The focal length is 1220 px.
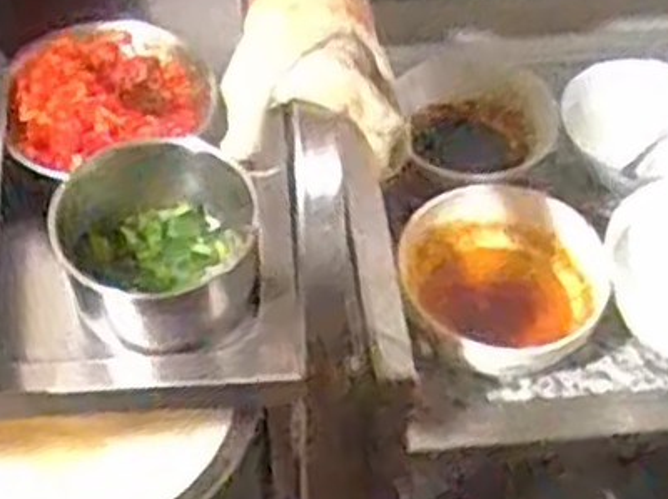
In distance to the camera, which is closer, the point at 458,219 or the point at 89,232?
the point at 89,232

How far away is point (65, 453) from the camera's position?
0.886m

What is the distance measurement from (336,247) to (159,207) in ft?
0.437

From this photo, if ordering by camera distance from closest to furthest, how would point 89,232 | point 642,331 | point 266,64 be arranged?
1. point 266,64
2. point 89,232
3. point 642,331

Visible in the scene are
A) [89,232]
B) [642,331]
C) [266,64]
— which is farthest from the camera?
[642,331]

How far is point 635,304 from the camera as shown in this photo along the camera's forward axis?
889mm

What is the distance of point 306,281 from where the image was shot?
28.52 inches

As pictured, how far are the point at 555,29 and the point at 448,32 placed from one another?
107mm

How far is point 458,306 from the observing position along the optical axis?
958 mm

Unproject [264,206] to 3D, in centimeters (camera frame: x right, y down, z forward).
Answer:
(-4.1, -2.5, 71.5)

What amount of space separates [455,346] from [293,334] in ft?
0.458

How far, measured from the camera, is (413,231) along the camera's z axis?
2.963 feet

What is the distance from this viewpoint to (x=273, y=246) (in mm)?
719

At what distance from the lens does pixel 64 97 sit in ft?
2.598

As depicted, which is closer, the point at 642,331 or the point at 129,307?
the point at 129,307

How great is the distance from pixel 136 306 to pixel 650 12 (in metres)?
0.661

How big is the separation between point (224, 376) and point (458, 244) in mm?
255

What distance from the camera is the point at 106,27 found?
870mm

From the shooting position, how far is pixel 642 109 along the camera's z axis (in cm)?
97.8

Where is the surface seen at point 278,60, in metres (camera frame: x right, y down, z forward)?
(-0.031, -0.103, 0.667)

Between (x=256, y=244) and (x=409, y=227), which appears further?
(x=409, y=227)

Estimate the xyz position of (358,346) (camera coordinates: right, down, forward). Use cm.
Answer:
(1.5, 6.0, 76.3)

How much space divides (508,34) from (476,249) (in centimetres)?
29.7
